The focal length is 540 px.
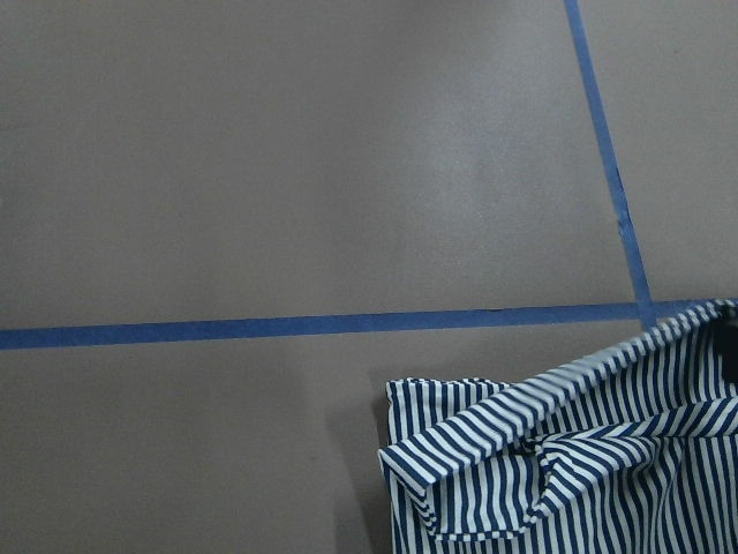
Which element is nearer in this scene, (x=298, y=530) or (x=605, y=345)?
(x=298, y=530)

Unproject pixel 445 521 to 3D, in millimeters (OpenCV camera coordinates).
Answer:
(36, 115, 256)

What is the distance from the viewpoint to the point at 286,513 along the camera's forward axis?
0.845 ft

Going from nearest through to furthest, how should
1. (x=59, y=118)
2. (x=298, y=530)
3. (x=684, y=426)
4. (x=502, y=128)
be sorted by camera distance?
(x=298, y=530)
(x=684, y=426)
(x=59, y=118)
(x=502, y=128)

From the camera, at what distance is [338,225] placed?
1.001 feet

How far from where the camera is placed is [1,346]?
262mm

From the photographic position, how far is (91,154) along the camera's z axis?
29.8cm

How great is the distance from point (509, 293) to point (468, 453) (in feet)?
0.31

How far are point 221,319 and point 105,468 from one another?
0.09m

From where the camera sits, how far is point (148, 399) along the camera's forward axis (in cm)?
26.4

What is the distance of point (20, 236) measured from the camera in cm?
28.0

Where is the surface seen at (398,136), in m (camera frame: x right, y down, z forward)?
(0.018, -0.087, 0.327)

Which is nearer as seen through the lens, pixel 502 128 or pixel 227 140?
pixel 227 140

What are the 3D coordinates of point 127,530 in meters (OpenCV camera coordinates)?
(-0.112, 0.115, 0.246)

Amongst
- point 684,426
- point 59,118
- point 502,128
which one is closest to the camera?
point 684,426

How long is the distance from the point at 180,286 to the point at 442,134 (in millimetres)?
179

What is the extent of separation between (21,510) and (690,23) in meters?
0.51

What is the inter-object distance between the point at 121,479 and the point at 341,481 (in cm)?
10.4

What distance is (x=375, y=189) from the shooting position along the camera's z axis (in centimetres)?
31.5

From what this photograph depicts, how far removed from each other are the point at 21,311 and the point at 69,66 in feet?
0.48

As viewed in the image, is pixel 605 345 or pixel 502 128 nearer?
pixel 605 345

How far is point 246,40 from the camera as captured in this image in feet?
1.09

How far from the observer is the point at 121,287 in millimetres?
279
